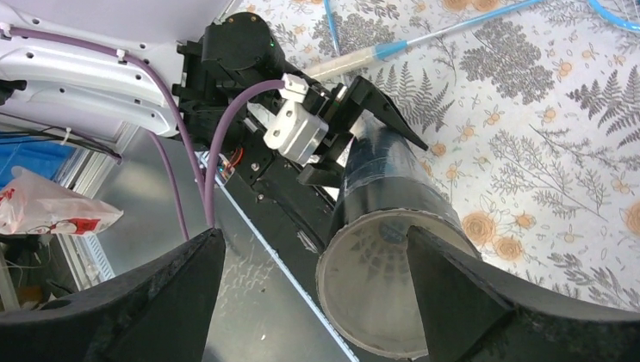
Of the two, the spot at (338, 119) and the spot at (535, 327), which one is farther back?
the spot at (338, 119)
Of the two, the spot at (306, 21) and the spot at (276, 107), which one is farther back?
the spot at (306, 21)
Of the two, the spot at (620, 160) and the spot at (49, 254), which one is farther back?
the spot at (49, 254)
Depth estimate for the spot at (258, 189), please. A rough figure will do.
about 64 centimetres
